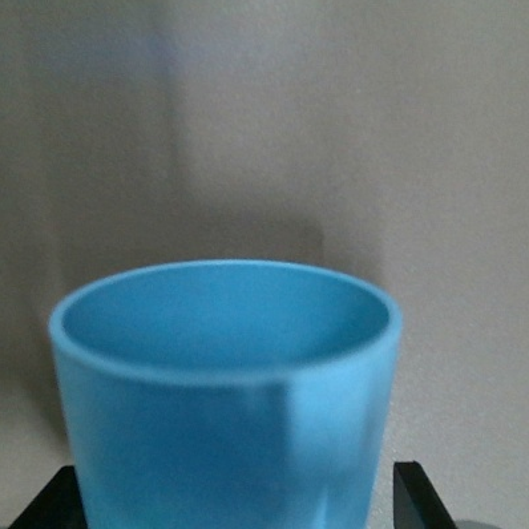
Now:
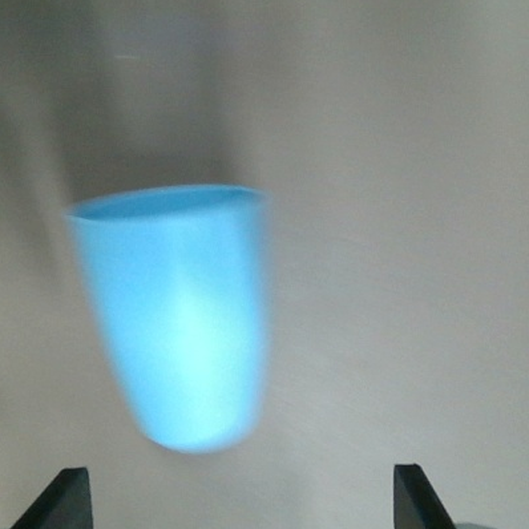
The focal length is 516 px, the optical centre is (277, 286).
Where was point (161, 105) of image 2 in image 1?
[247, 138]
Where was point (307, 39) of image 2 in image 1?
[490, 61]
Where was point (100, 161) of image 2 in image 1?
[139, 215]
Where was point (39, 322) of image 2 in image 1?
[8, 457]
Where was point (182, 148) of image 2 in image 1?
[272, 207]
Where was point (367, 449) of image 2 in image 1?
out of view
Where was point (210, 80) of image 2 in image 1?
[330, 107]
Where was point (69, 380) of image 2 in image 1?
out of view
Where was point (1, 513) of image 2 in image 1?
out of view
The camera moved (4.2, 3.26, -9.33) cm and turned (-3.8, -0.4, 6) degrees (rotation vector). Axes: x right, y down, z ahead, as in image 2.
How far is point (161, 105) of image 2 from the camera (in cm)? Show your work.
Same point in image 1: (247, 138)
Lens distortion: small
Without the rotation = (247, 138) rotated by (3.8, 0.4, -6) degrees = (233, 104)
Shift in x = 233 - 161 = 72 px
Pixels from centre = 233 - 277 = -44 px
Depth = (focal length · move right - pixels from centre · move ahead) / shift = (516 · 4.2 - (-44) · (-9.33)) / 72 = (2167.2 - 410.52) / 72 = 1756.68 / 72 = 24.4 cm
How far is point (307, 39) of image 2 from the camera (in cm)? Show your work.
Same point in image 1: (490, 61)
Lens distortion: small
Without the rotation = (490, 61) rotated by (3.8, 0.4, -6) degrees = (474, -4)
Shift in x = 474 - 307 = 167 px
Pixels from centre = 474 - 277 = 197 px
Depth = (focal length · move right - pixels from centre · move ahead) / shift = (516 · 4.2 - 197 · (-9.33)) / 167 = (2167.2 - (-1838.01)) / 167 = 4005.21 / 167 = 24.0 cm
